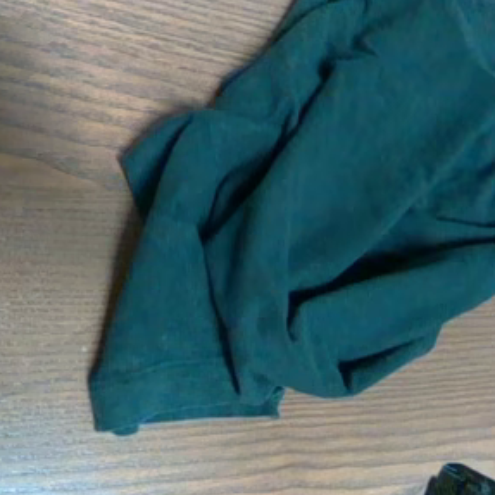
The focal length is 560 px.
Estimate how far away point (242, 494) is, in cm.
30.3
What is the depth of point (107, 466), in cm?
27.6
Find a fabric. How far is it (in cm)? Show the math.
Position in the image: (357, 199)
Edges: (268, 49), (384, 375)
Span in the image = √((384 − 268)² + (375 − 49)²) = 346 px
Actual span ≈ 21.4 cm
Distance = focal length × actual span / span in the image = 560 × 21.4 / 346 = 34.6 cm
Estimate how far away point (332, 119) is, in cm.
35.2
